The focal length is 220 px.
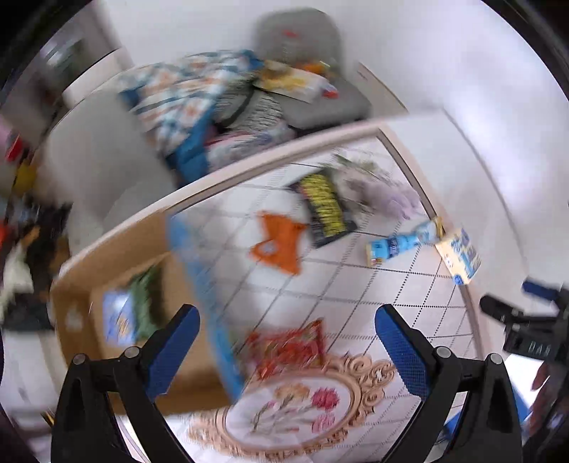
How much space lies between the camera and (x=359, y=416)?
262 millimetres

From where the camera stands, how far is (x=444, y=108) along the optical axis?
44.3cm

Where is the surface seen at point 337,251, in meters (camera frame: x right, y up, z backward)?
(0.079, -0.014, -0.331)

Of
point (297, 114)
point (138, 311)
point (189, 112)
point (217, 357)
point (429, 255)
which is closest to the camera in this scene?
point (217, 357)

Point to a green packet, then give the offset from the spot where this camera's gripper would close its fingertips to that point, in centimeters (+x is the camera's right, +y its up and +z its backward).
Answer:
[148,303], offset (-20.5, -5.6, -13.8)

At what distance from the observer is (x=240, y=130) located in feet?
2.625

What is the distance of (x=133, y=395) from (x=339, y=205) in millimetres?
337

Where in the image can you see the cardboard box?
[81,316]

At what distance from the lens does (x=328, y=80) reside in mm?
802

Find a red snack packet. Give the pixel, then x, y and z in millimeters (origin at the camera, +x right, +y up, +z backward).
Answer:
[288, 348], at (3, -144, -274)

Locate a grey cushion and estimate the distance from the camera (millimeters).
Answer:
(338, 108), 753 millimeters

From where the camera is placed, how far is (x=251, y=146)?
841 mm

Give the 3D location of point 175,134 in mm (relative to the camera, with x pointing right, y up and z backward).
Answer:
(-391, 383, -635)

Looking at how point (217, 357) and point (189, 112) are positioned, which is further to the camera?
point (189, 112)

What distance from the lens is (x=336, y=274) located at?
32.2cm

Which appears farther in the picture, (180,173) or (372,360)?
(180,173)

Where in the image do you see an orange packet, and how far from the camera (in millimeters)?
(278, 244), 285 millimeters

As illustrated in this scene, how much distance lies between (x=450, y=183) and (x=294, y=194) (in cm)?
34.5

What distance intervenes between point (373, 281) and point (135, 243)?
365 mm

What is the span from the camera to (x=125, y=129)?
1.512 ft

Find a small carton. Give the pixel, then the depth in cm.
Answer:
(460, 255), 27.9 cm

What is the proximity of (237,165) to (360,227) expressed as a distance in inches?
9.37

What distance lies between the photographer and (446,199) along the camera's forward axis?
1.154 ft
